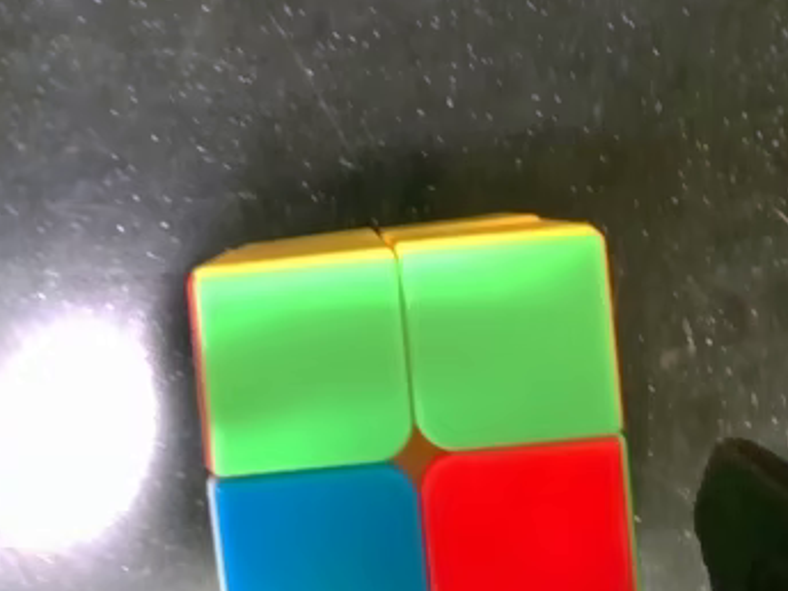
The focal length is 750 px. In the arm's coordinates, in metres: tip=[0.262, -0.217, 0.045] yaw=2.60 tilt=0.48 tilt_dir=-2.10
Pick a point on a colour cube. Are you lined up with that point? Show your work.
Colour cube: pixel (406, 413)
Spot straight below the gripper: (346, 445)
Offset right in the image ≈ 0.007 m
Offset up in the image ≈ 0.008 m
Image right, in the arm's axes = (cos(yaw), sin(yaw)) = (cos(2.60), sin(2.60)) = (-0.857, 0.516)
Image up, in the arm's axes = (-sin(yaw), cos(yaw)) = (-0.516, -0.857)
Move = offset right × image right + offset up × image up = 0.007 × (-0.857, 0.516) + 0.008 × (-0.516, -0.857) = (-0.010, -0.003) m
New position = tip + move = (0.262, -0.217) + (-0.010, -0.003) = (0.252, -0.220) m
Distance to move = √((-0.010)² + (-0.003)²) = 0.010 m
Lined up (within 0.02 m)? 0.010 < 0.02, so yes
